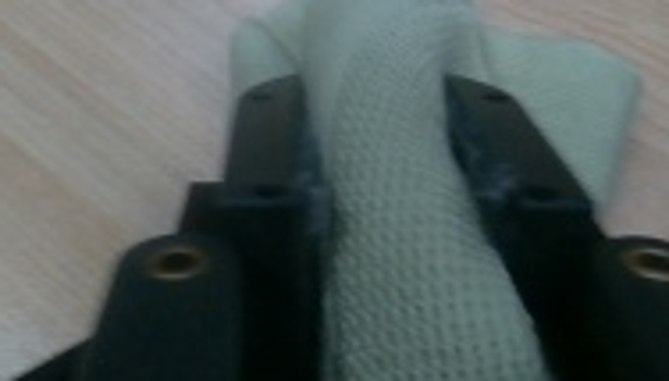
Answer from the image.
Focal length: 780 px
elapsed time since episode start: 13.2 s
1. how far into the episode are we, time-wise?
We're 13.2 s into the episode.
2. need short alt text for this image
Pale green fabric between black gripper jaws above a wood-look surface.
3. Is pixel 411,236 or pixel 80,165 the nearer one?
Pixel 411,236 is nearer.
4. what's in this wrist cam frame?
A black two-finger gripper has a pale green textured cloth between its fingers, over a light wood-grain surface.
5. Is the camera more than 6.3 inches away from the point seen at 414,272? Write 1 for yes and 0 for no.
0
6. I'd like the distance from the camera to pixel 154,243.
2.9 inches, roughly.
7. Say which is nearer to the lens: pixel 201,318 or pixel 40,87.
Pixel 201,318, by the look of it.
